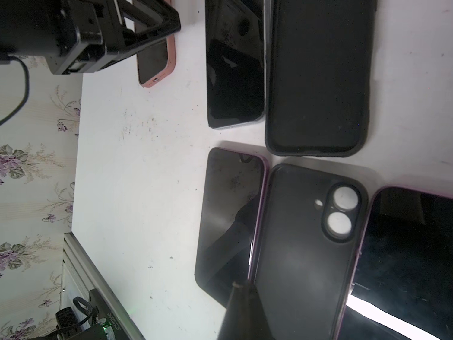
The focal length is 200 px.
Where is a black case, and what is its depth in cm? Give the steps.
Location: (305, 262)
Opposite edges: (256, 256), (352, 273)
Size in the image = √((352 - 256)² + (273 - 256)²) = 97 px
Actual size ≈ 7.6 cm
Depth = focal length · actual size / size in the image = 200 · 7.6 / 97 = 15.7 cm
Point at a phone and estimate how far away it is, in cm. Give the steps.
Location: (237, 171)
Opposite edges: (218, 302), (239, 152)
Size in the image = √((239 - 218)² + (302 - 152)²) = 151 px
Actual size ≈ 14.6 cm
Depth = focal length · actual size / size in the image = 200 · 14.6 / 151 = 19.3 cm
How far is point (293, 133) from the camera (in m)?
0.164
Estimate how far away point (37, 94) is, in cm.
44.1
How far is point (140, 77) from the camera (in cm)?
28.8
